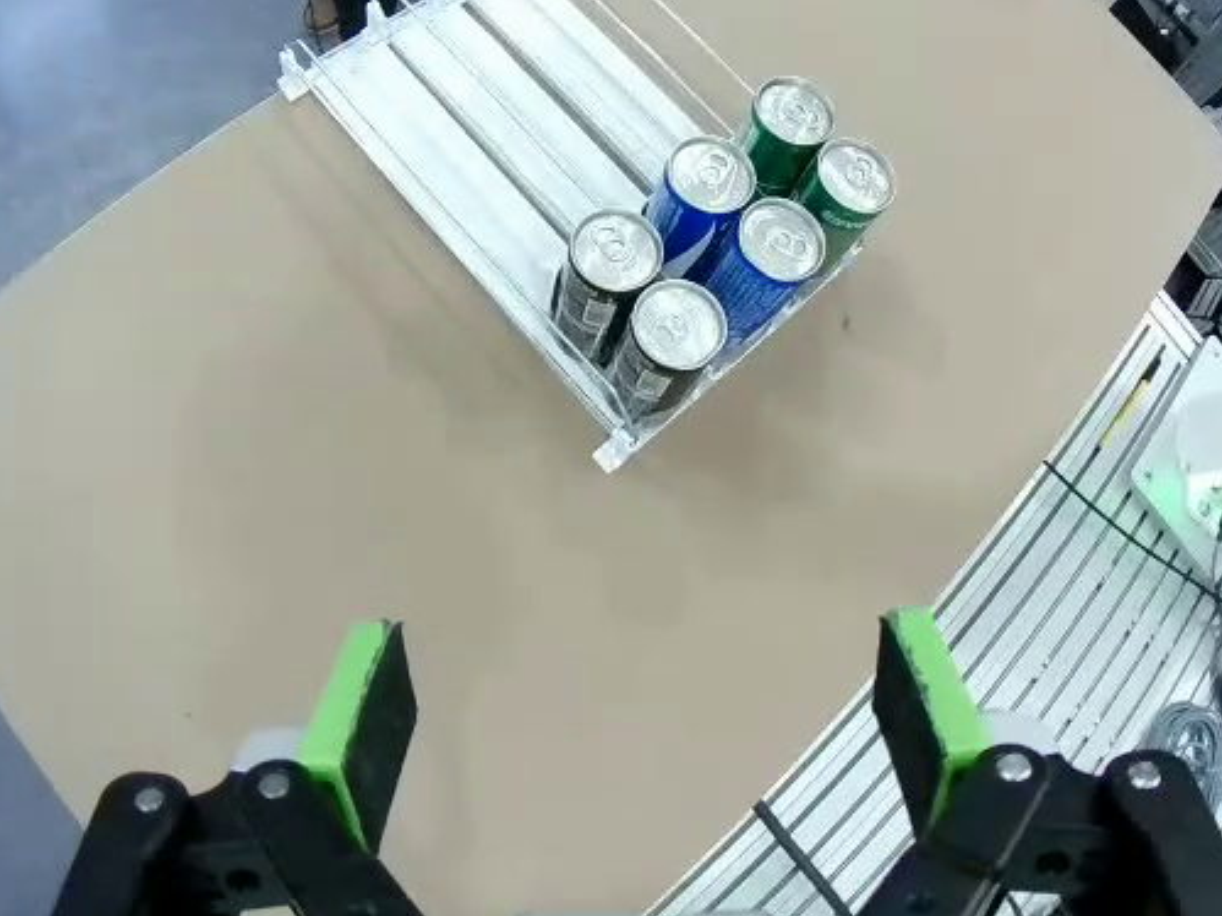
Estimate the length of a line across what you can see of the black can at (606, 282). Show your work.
Physical size ≈ 4.2 cm
Opposite edges: (568, 260), (636, 300)
Apparent size = sqrt((636 - 568)^2 + (300 - 260)^2) = 79 px
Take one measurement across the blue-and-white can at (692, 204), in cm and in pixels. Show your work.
Physical size ≈ 4.4 cm
Opposite edges: (661, 179), (723, 228)
Apparent size = sqrt((723 - 661)^2 + (228 - 179)^2) = 79 px
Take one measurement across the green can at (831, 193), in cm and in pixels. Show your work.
Physical size ≈ 4.8 cm
Opposite edges: (808, 172), (867, 226)
Apparent size = sqrt((867 - 808)^2 + (226 - 172)^2) = 80 px
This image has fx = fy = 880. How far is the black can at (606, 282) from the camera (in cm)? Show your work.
Distance = focal length * physical size / apparent size = 880 * 4.2 / 79 = 46.8 cm
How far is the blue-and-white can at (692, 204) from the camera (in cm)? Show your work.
Distance = focal length * physical size / apparent size = 880 * 4.4 / 79 = 49.0 cm
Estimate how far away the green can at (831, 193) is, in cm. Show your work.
Distance = focal length * physical size / apparent size = 880 * 4.8 / 80 = 52.8 cm
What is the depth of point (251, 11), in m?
1.63
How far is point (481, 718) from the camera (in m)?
0.49
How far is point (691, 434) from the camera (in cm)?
58.5
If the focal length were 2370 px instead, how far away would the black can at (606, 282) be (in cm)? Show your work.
Distance = focal length * physical size / apparent size = 2370 * 4.2 / 79 = 126.0 cm
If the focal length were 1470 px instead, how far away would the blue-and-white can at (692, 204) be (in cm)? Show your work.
Distance = focal length * physical size / apparent size = 1470 * 4.4 / 79 = 81.9 cm
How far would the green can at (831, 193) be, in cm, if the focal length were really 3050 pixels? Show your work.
Distance = focal length * physical size / apparent size = 3050 * 4.8 / 80 = 183.0 cm
